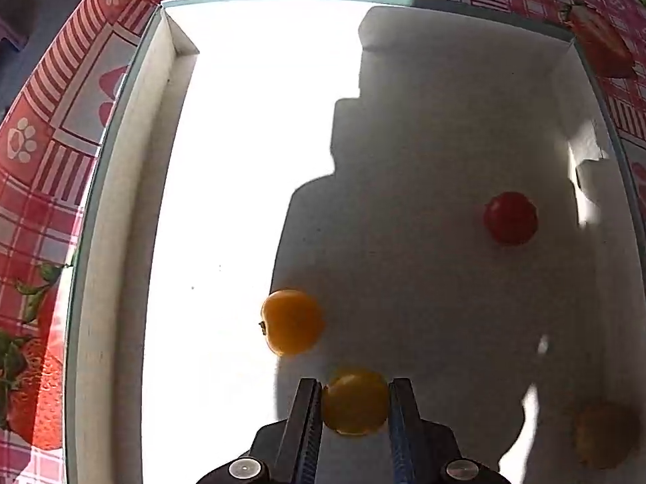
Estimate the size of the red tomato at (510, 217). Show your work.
Physical size ≈ 2.2 cm
Edge pixels: (496, 195), (526, 243)
Size in pixels = √((526 - 496)² + (243 - 195)²) = 57 px
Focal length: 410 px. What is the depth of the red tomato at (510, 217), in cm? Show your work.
Depth = focal length · physical size / size in pixels = 410 · 2.2 / 57 = 15.8 cm
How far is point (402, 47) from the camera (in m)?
0.181
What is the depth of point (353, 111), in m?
0.173
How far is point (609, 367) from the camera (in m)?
0.150
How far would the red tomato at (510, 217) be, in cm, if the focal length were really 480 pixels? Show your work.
Depth = focal length · physical size / size in pixels = 480 · 2.2 / 57 = 18.5 cm
